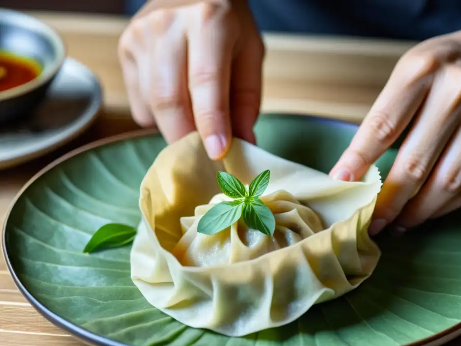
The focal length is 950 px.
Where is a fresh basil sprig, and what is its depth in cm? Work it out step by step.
Pixel: (239, 207)
Endpoints: (198, 223), (266, 187)
Apparent size = sqrt((266 - 198)^2 + (223 - 187)^2) = 77 px
True size: about 4.1 cm
Depth = focal length * true size / apparent size = 950 * 4.1 / 77 = 50.6 cm
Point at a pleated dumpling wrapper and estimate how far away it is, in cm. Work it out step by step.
Pixel: (245, 255)
Endpoints: (134, 240), (370, 238)
Apparent size = sqrt((370 - 134)^2 + (240 - 238)^2) = 236 px
True size: about 12.8 cm
Depth = focal length * true size / apparent size = 950 * 12.8 / 236 = 51.5 cm
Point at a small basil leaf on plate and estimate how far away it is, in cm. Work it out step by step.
Pixel: (110, 237)
Endpoints: (83, 248), (135, 229)
Apparent size = sqrt((135 - 83)^2 + (248 - 229)^2) = 55 px
True size: about 3.1 cm
Depth = focal length * true size / apparent size = 950 * 3.1 / 55 = 53.5 cm
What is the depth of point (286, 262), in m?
0.483
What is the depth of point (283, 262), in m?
0.481
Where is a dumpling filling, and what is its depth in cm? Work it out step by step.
Pixel: (243, 235)
Endpoints: (172, 252), (318, 216)
Apparent size = sqrt((318 - 172)^2 + (252 - 216)^2) = 150 px
True size: about 8.2 cm
Depth = focal length * true size / apparent size = 950 * 8.2 / 150 = 51.9 cm
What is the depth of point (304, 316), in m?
0.487
